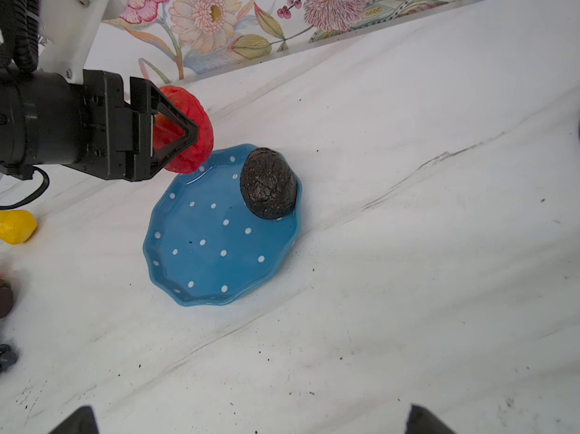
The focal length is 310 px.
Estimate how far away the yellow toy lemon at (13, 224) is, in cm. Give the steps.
Actual size ≈ 5.1 cm
Endpoints: (13, 210), (14, 244)
Apparent size = √((14 - 13)² + (244 - 210)²) = 34 px
Distance from the camera = focal length · actual size / apparent size = 310 · 5.1 / 34 = 46.5 cm
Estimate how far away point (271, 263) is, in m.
0.32
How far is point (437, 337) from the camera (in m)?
0.25
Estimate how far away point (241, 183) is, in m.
0.32
